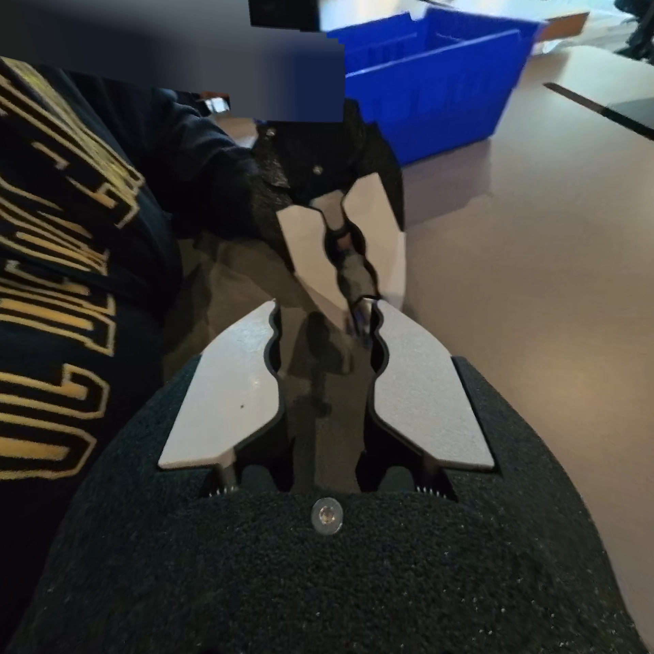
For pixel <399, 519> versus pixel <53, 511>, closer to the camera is pixel <399, 519>.
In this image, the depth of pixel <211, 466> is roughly 6 centimeters.
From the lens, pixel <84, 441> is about 12 centimeters away.
